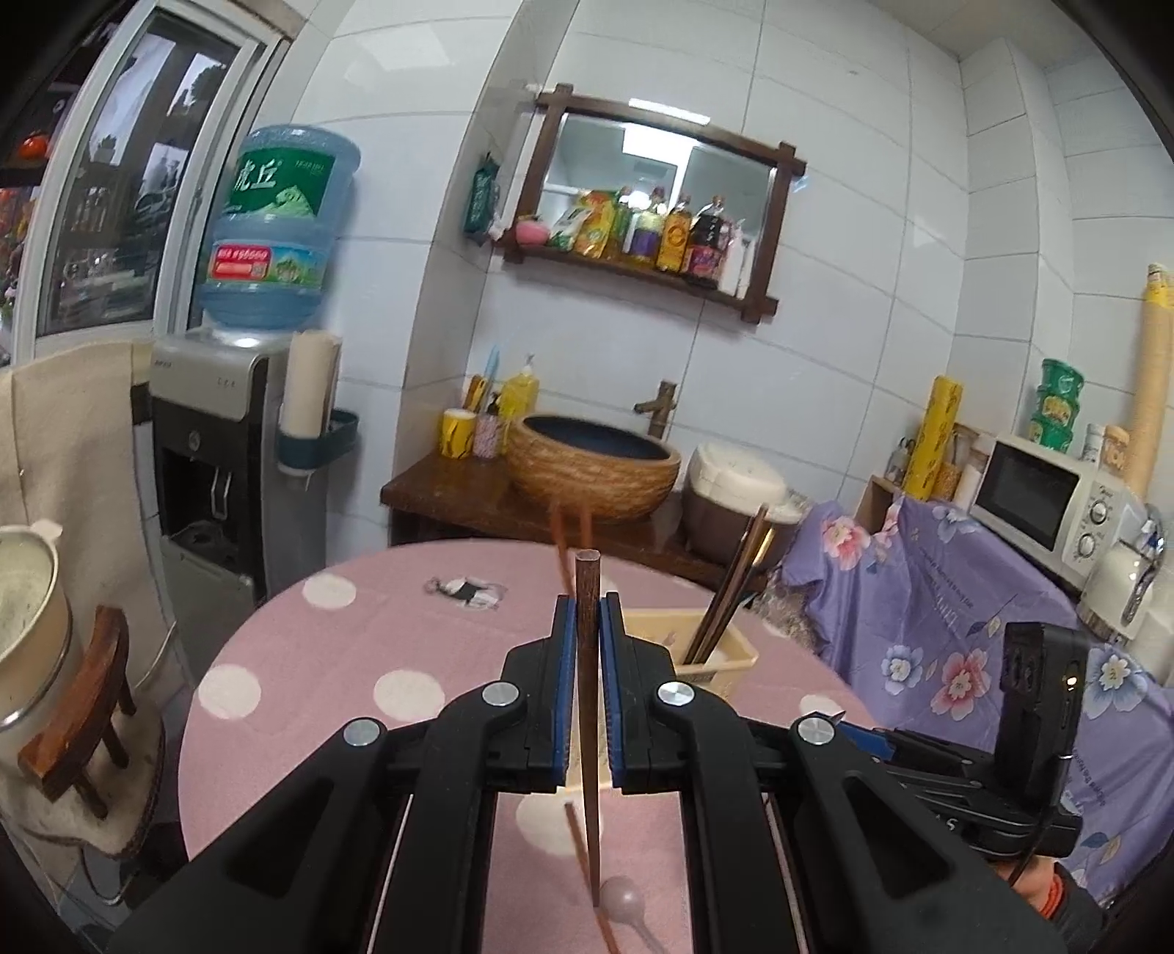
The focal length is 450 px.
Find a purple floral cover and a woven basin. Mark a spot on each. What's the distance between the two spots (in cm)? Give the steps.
Purple floral cover: at (910, 607), depth ≈ 88.6 cm
Woven basin: at (577, 461), depth ≈ 82.6 cm
Offset in the image plane ≈ 89.7 cm
Depth offset = 88.6 − 82.6 = 6.0 cm
Total distance = √(offset in the image plane² + depth offset²) = √(89.7² + 6.0²) = 89.9 cm
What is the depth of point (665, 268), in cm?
102.4
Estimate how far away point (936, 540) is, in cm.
88.8
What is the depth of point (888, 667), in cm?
84.2
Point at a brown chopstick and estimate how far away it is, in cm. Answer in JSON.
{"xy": [572, 816], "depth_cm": 29.8}
